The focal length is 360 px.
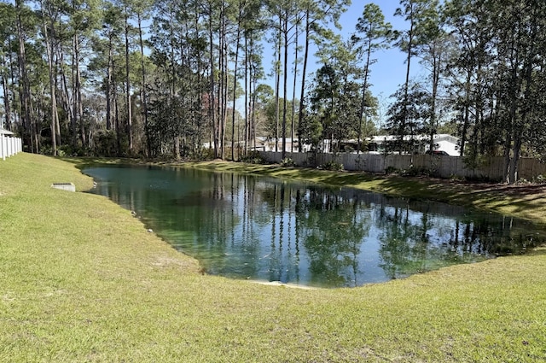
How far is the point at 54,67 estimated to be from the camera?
46969 mm

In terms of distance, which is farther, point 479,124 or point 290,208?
point 479,124

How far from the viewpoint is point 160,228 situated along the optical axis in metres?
13.7

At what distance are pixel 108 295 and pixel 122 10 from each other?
46717 millimetres

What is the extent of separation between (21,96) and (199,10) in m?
29.3

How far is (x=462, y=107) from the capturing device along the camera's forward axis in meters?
26.7

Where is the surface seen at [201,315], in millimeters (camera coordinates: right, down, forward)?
(-1069, 2009, 5410)

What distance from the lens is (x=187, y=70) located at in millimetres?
50406

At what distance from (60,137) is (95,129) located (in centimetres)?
1547

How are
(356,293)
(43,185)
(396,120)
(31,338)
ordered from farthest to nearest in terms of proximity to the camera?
(396,120) → (43,185) → (356,293) → (31,338)

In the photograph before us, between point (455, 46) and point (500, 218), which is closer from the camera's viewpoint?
point (500, 218)

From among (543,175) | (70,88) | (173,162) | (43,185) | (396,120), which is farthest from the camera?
(70,88)

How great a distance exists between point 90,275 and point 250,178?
88.0 ft

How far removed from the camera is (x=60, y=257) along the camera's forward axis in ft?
24.1

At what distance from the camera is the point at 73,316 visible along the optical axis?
15.8ft

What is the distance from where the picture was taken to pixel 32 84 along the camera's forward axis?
50750 mm

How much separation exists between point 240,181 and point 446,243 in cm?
2018

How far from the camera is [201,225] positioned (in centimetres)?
1471

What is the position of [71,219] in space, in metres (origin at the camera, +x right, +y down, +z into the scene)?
(-6.19, 1.15, 11.05)

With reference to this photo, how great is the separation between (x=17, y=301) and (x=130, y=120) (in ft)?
154

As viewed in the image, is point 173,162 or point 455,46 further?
point 173,162

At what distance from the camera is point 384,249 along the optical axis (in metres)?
12.5

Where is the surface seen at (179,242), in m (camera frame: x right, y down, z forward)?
(-3.12, 2.02, 12.03)
